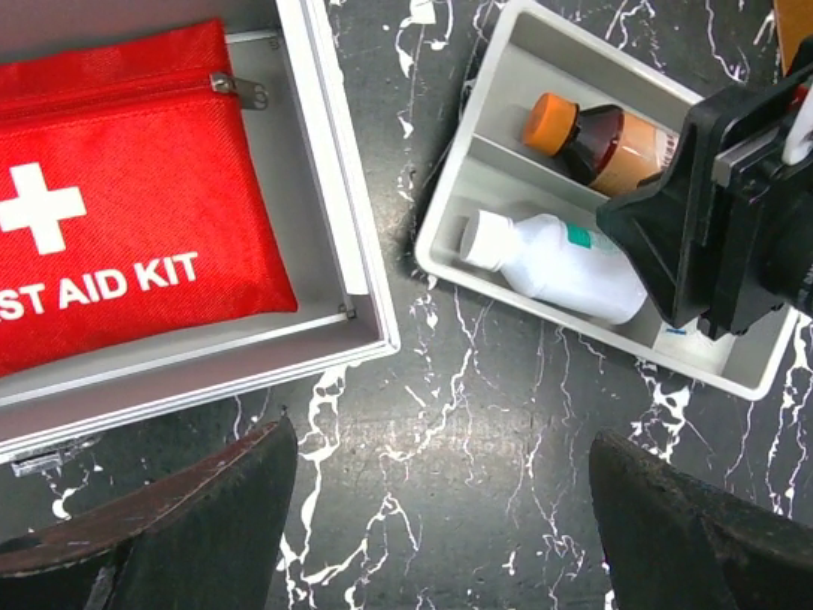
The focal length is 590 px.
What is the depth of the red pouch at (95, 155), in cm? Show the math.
True size ≈ 12.6 cm
Edge pixels: (73, 53), (137, 339)
Size in pixels = √((137 − 73)² + (339 − 53)²) = 293 px
Depth = focal length × true size ÷ size in pixels = 590 × 12.6 ÷ 293 = 25.4 cm
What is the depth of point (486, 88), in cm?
28.8
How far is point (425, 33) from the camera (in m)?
0.309
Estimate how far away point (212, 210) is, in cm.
26.3
